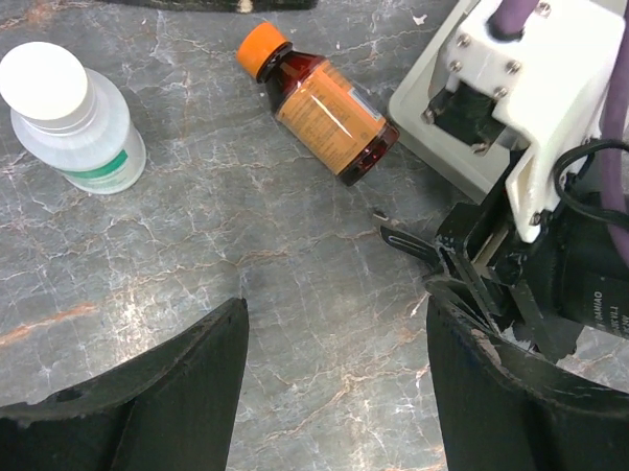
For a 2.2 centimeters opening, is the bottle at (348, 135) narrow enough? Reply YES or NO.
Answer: NO
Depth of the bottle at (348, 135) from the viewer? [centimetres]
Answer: about 24.7 centimeters
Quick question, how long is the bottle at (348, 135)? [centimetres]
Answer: about 9.8 centimeters
